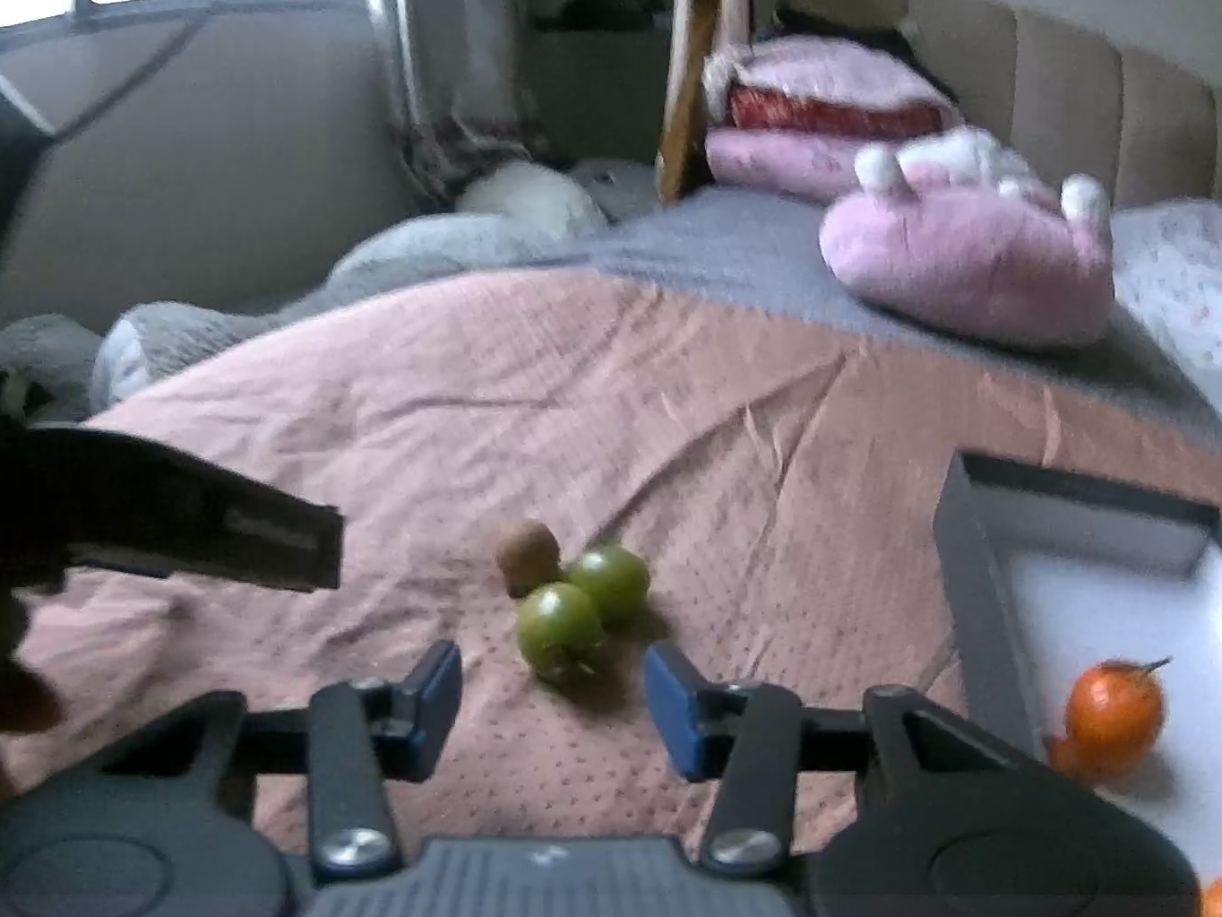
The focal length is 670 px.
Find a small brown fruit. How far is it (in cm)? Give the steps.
Position in the image: (528, 551)
Endpoints: (501, 573), (558, 542)
Size in the image = sqrt((558 - 501)**2 + (573 - 542)**2) = 65 px
Real size ~ 2.4 cm
Distance = focal length * real size / size in the image = 670 * 2.4 / 65 = 24.7 cm
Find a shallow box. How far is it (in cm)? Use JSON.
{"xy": [979, 587], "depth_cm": 19.9}
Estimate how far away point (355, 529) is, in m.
0.281
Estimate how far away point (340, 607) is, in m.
0.243
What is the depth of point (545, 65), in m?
1.547
